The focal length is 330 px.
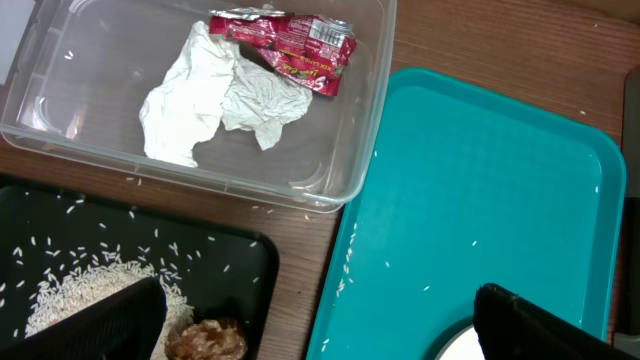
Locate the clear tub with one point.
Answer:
(60, 120)

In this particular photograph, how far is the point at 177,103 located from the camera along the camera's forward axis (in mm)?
290

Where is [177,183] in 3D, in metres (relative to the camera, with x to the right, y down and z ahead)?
(-0.138, 0.002, 0.312)

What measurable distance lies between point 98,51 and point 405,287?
1.252ft

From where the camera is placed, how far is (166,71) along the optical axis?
318 millimetres

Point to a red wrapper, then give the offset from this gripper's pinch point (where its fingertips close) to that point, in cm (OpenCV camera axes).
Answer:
(291, 41), offset (-2.7, -16.8, 21.6)

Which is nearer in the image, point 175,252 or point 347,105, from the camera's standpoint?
point 175,252

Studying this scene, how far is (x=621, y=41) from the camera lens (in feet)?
1.36

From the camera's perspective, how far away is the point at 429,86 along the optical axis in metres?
0.36

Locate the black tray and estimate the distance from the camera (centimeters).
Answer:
[231, 270], 30.6 centimeters

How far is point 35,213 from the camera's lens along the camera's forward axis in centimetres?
28.8

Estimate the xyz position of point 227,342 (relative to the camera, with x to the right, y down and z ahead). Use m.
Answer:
(-0.080, 0.138, 0.276)

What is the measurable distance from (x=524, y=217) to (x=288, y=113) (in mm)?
281

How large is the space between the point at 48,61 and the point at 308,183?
0.27m

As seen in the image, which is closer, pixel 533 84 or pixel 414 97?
pixel 414 97

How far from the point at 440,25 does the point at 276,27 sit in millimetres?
203

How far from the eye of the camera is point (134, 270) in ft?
0.96

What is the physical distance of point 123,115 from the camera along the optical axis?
0.31 meters

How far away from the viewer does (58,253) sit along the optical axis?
0.938 feet

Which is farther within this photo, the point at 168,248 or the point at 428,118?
the point at 428,118

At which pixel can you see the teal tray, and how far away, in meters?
[480, 180], 0.355 meters
